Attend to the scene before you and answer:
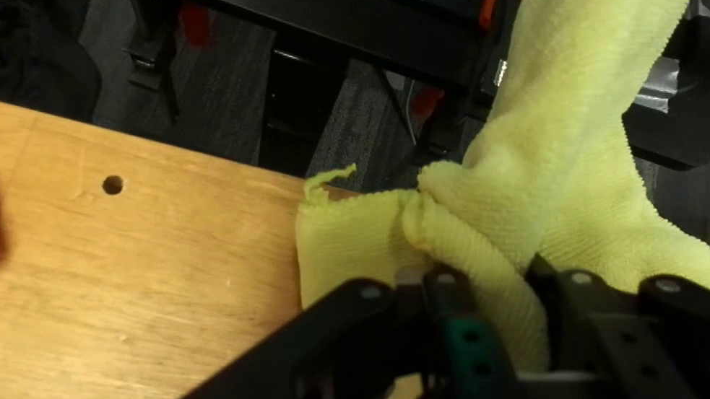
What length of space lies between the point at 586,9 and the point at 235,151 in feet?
3.498

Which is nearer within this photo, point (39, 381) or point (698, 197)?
point (39, 381)

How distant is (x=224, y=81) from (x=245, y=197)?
998 mm

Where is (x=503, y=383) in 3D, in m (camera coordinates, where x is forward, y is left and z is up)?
(0.084, -0.024, -0.029)

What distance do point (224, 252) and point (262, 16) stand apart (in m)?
0.165

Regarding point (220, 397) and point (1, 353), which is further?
point (1, 353)

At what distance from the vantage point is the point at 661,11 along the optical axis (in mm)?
142

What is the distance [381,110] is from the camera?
1260mm

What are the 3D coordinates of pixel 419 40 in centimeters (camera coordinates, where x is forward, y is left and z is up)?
(35.3, -4.3, 10.7)

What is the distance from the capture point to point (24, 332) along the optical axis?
22.8cm

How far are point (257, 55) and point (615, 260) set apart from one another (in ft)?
3.846

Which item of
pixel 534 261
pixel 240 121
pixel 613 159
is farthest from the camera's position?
pixel 240 121

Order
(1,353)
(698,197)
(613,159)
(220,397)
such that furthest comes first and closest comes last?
1. (698,197)
2. (1,353)
3. (613,159)
4. (220,397)

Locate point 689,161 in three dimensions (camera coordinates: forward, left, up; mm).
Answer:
(378, -246, 28)

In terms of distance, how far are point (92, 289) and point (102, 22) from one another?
3.639 feet

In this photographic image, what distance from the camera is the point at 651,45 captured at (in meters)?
0.146

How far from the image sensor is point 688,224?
1337mm

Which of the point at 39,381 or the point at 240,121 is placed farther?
the point at 240,121

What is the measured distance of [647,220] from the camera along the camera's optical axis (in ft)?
0.519

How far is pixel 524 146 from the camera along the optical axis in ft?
0.473

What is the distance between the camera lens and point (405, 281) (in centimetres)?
13.2

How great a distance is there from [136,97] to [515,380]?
1189 mm

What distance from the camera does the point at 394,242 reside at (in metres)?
0.165
